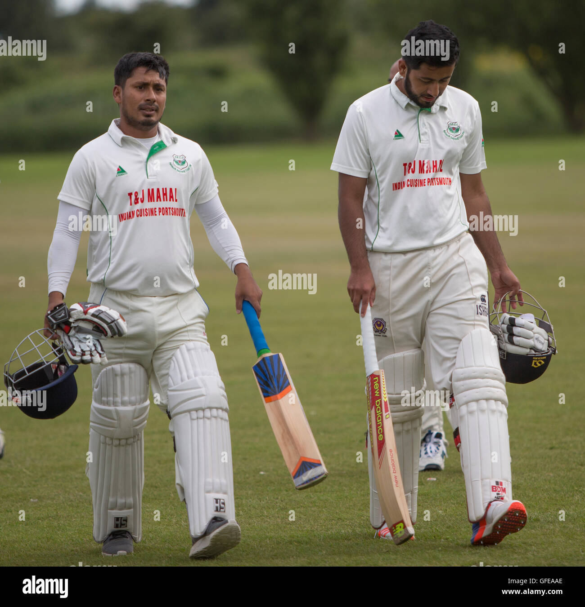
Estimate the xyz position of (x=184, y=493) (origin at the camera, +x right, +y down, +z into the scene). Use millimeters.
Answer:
(-423, 748, 7168)

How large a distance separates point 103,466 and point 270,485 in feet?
7.53

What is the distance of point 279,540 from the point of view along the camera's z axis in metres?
7.70

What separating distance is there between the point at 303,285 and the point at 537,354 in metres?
19.2

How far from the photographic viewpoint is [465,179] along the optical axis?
818cm

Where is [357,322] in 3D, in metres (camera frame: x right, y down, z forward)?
(0.73, 0.22, 20.50)

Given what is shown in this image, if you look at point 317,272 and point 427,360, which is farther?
point 317,272

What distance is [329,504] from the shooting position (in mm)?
9016

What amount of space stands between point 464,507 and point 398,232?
1.62 metres

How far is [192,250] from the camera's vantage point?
25.6ft

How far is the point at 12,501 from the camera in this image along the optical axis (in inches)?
372

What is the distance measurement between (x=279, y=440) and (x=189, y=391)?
0.41 metres

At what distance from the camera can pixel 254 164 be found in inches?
2692

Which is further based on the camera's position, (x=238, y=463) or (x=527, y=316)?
(x=238, y=463)

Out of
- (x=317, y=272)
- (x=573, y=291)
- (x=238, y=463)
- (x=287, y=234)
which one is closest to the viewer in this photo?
(x=238, y=463)

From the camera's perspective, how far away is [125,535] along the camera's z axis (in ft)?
25.1

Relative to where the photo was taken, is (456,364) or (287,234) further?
(287,234)

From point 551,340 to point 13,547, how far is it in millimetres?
2518

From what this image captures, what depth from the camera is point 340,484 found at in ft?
32.1

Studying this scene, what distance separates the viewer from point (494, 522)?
6758 mm

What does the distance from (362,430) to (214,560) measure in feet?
17.0

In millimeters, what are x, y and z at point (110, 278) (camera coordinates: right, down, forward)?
(-736, -102, 7395)

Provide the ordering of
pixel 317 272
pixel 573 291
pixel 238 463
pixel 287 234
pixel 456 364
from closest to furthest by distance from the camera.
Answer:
pixel 456 364 < pixel 238 463 < pixel 573 291 < pixel 317 272 < pixel 287 234
